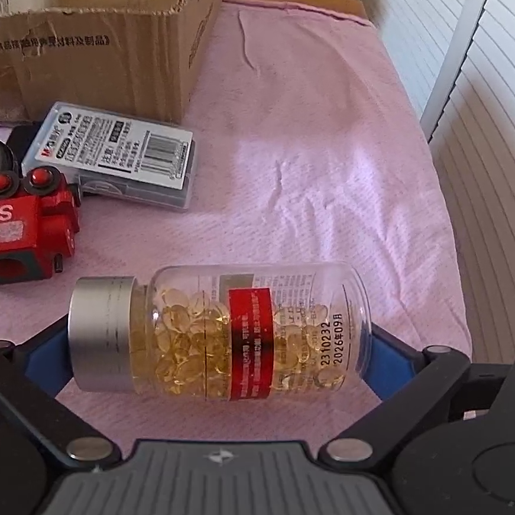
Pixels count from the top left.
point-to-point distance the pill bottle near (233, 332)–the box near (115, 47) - 16.5 centimeters
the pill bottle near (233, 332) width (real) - 3.7 centimeters
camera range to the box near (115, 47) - 20.9 centimeters
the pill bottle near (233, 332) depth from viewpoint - 10.7 centimeters
